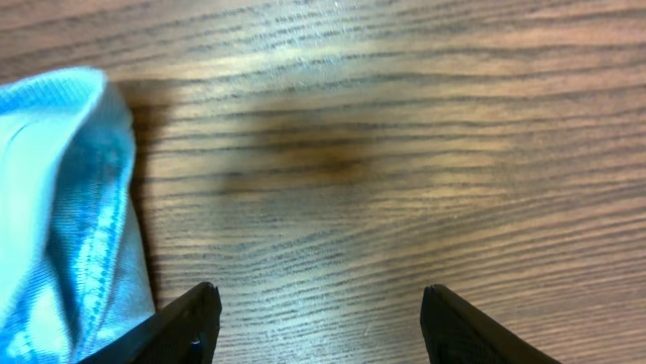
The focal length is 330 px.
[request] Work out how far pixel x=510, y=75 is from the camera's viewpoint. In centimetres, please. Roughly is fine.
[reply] roughly 13 cm
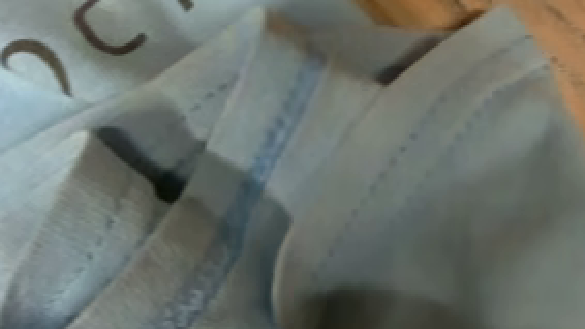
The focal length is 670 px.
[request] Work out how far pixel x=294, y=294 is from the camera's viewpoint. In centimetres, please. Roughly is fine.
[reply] roughly 13 cm
